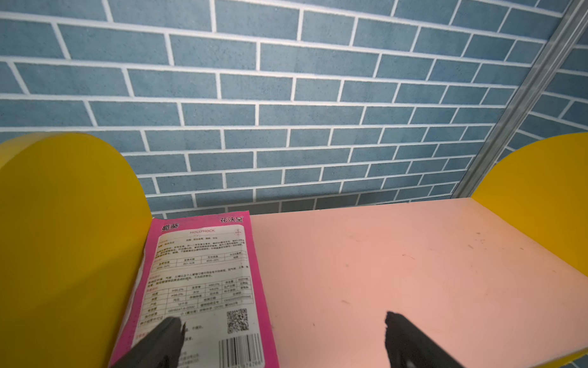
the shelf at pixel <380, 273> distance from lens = 23 centimeters
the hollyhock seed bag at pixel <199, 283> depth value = 18 centimeters
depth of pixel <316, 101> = 40 centimeters
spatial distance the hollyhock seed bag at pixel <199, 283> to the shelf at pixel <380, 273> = 18 centimeters
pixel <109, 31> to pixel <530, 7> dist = 71 centimeters
